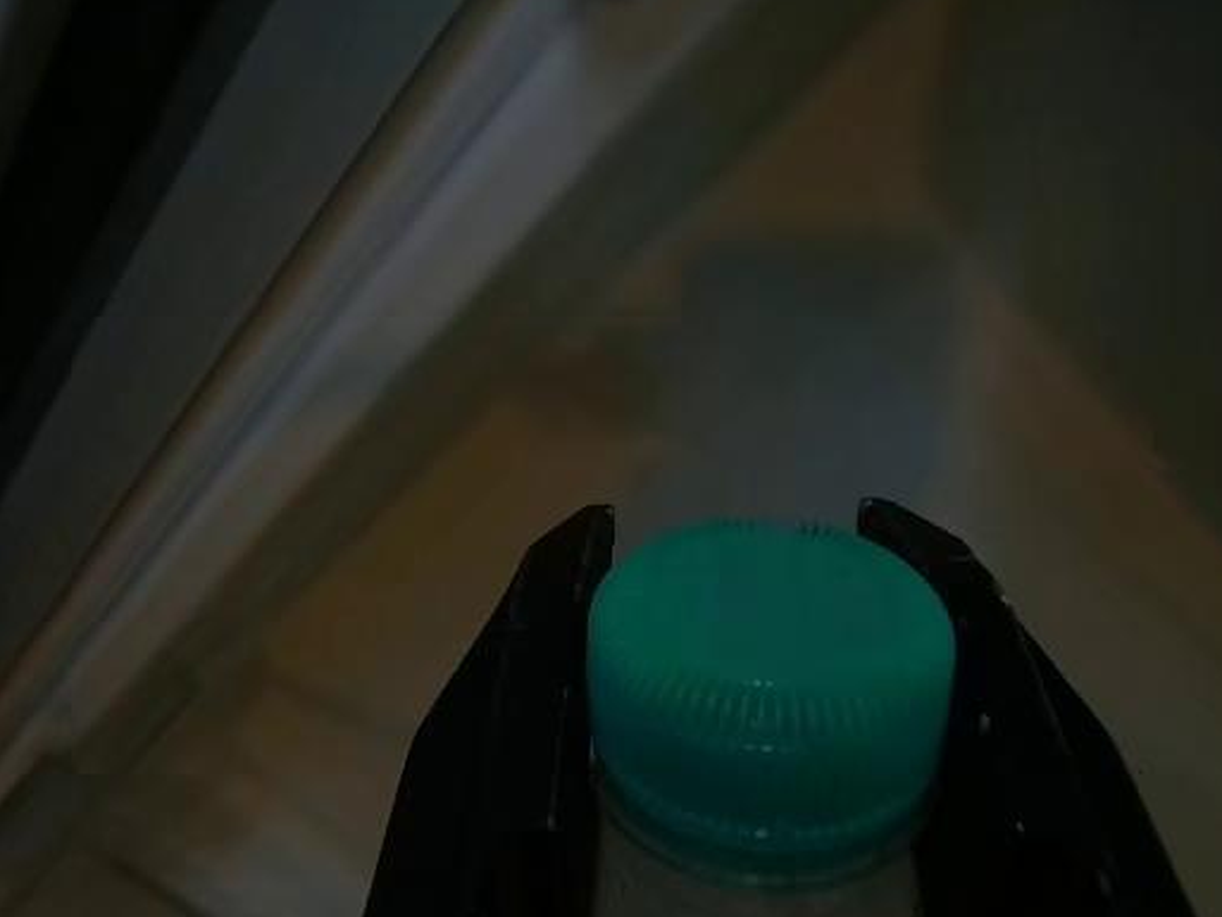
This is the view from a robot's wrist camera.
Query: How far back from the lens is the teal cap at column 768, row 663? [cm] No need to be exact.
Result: 7 centimetres
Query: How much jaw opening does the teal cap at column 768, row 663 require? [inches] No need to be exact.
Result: 1 inch
